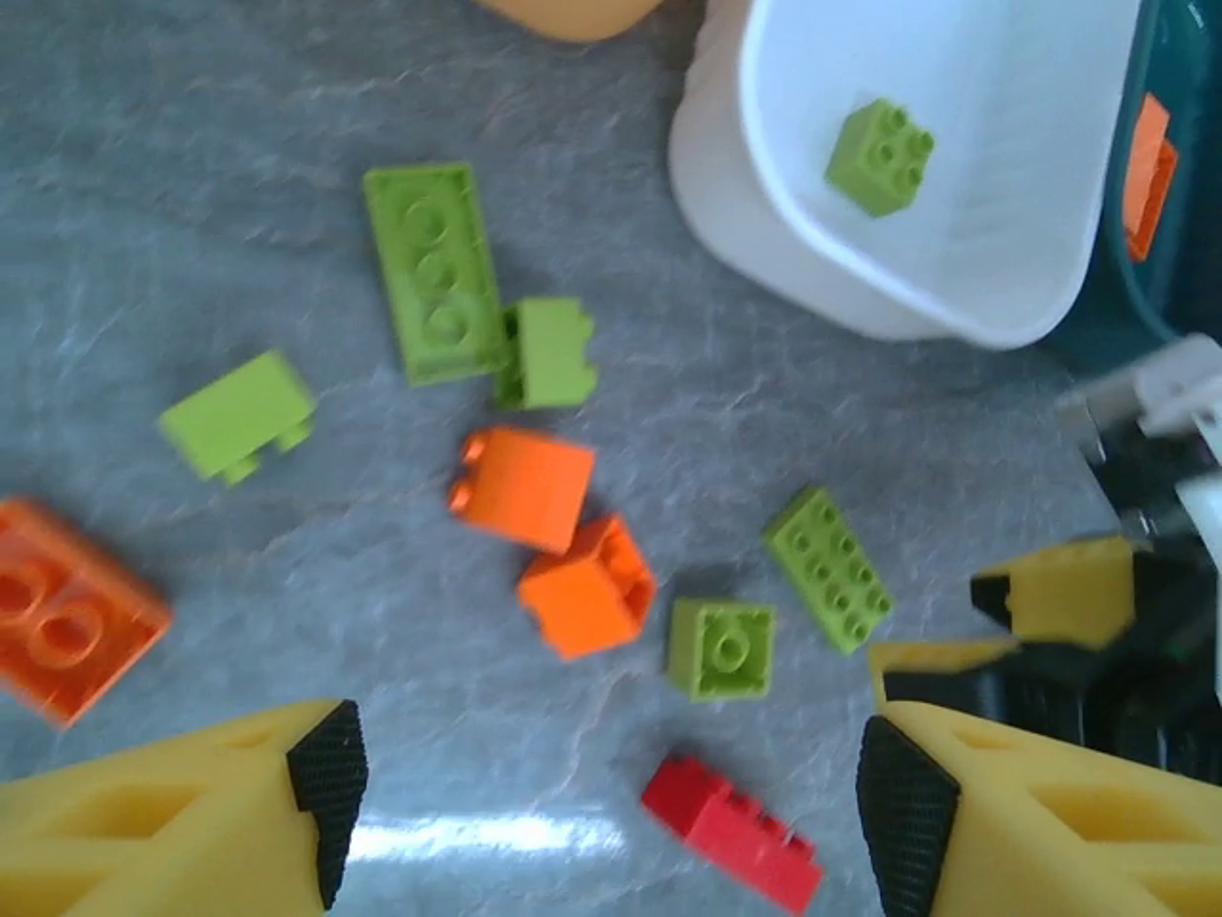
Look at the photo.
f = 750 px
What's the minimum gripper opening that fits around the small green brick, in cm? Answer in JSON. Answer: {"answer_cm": 2.0}
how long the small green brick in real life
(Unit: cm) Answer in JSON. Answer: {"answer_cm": 3.4}
